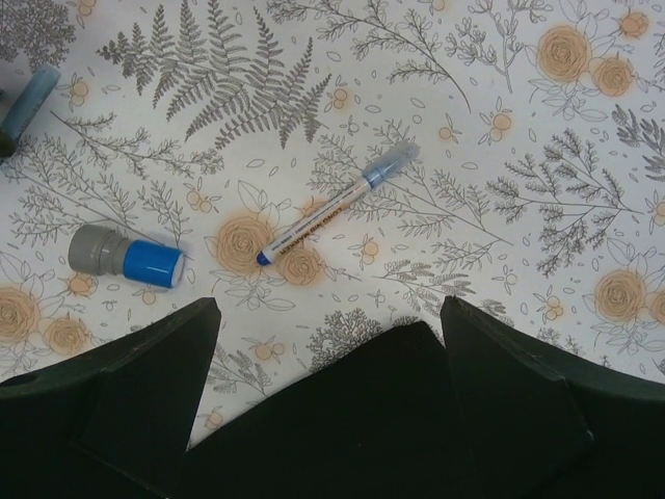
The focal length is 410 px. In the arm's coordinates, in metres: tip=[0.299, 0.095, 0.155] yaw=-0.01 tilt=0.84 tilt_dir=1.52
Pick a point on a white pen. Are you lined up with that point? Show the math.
White pen: at (384, 166)
Spot straight below the gripper: (322, 275)
Error right in the image ≈ 0.042 m
Error up in the image ≈ 0.075 m
Image right, in the arm's axes = (cos(yaw), sin(yaw)) = (cos(-0.01), sin(-0.01)) = (1.000, -0.010)
Image up, in the arm's axes = (-sin(yaw), cos(yaw)) = (0.010, 1.000)
Move = error right × image right + error up × image up = 0.042 × (1.000, -0.010) + 0.075 × (0.010, 1.000) = (0.043, 0.075) m
New position = tip + move = (0.299, 0.095) + (0.043, 0.075) = (0.342, 0.170) m
Distance to move = √(0.043² + 0.075²) = 0.086 m
Lined up (within 0.02 m)? 0.086 ≥ 0.02, so no
